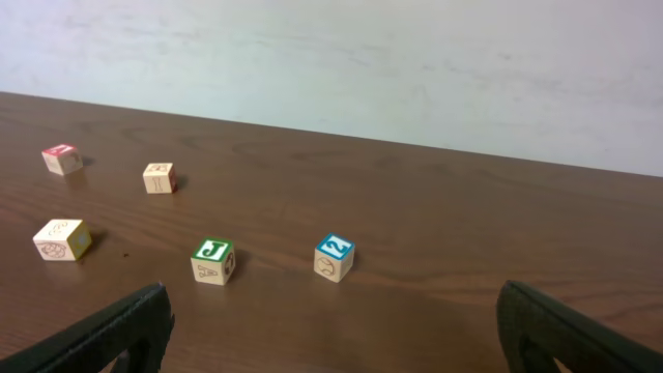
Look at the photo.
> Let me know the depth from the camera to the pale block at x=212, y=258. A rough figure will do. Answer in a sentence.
The camera depth at the pale block at x=212, y=258 is 30 cm.
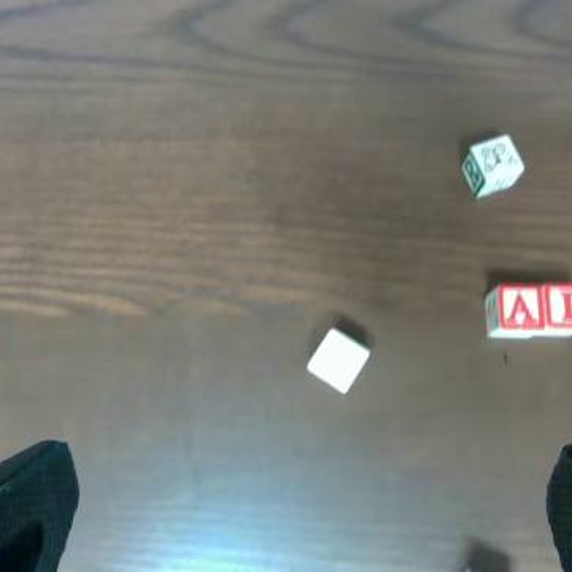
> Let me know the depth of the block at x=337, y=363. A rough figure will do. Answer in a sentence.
The camera depth at the block at x=337, y=363 is 33 cm.
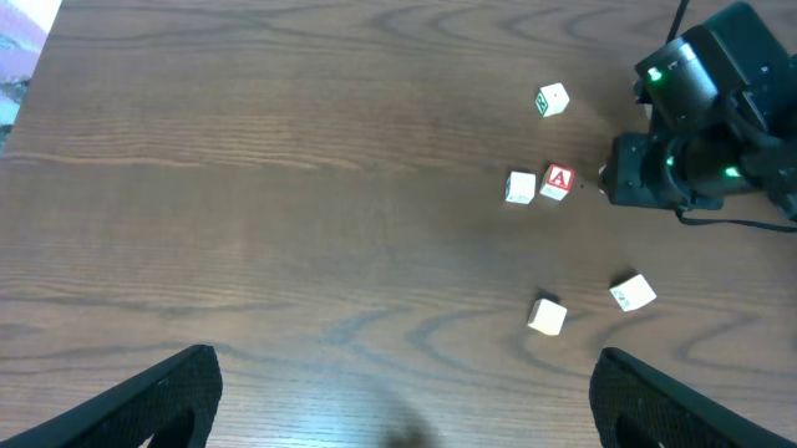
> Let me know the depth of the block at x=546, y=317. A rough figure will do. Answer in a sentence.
The camera depth at the block at x=546, y=317 is 45 cm.
